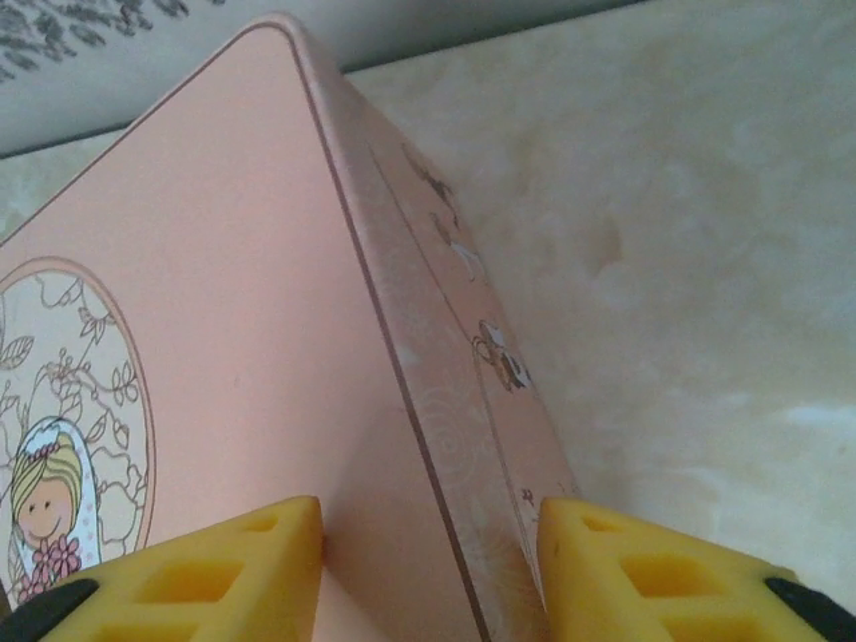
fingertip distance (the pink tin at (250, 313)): 5.7 centimeters
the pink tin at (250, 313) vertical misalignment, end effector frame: 2.7 centimeters up
